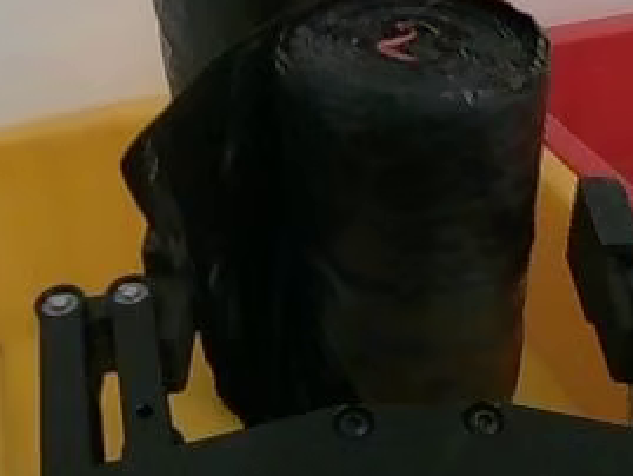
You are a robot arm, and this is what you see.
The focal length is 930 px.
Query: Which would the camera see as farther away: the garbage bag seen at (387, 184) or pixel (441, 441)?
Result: The garbage bag seen at (387, 184), it's more distant.
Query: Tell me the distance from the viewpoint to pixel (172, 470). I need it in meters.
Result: It's 0.112 m away.
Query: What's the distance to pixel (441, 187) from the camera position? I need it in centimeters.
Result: About 13.8 cm from the camera.
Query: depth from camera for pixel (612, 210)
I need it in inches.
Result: Close to 6.4 in.
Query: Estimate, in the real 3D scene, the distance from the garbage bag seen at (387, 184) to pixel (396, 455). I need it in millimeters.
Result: Estimated: 43 mm.
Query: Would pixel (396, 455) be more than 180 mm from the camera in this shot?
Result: No
